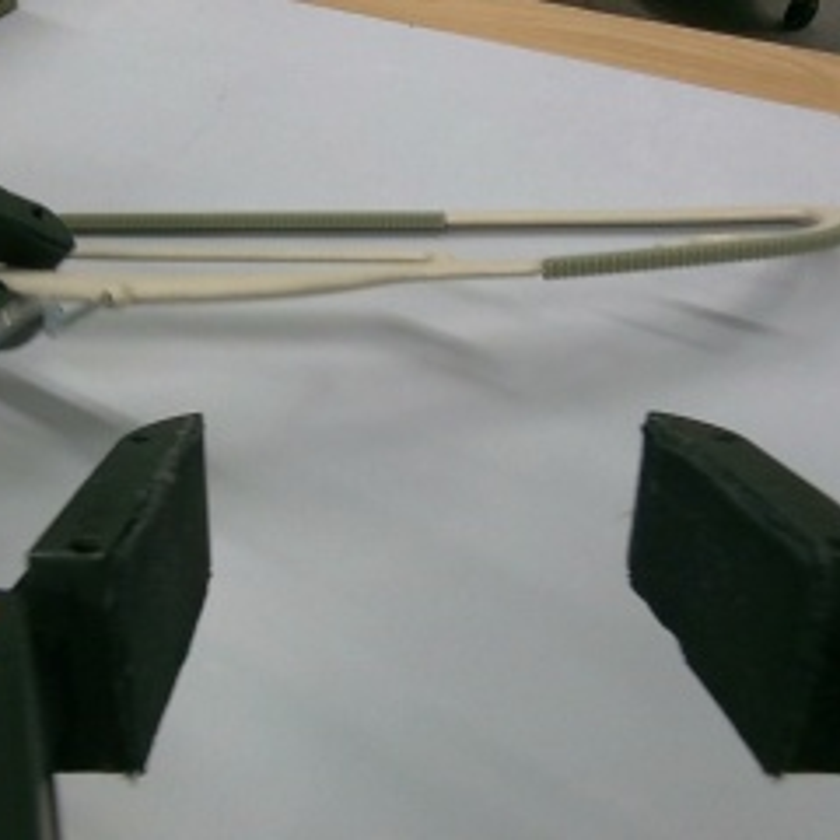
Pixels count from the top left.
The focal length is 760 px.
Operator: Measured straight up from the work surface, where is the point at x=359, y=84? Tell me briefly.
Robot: Its height is 0.0cm.
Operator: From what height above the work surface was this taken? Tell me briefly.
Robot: It's 17.8cm up.
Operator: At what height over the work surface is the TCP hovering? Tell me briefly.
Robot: I'd estimate 8.5cm.
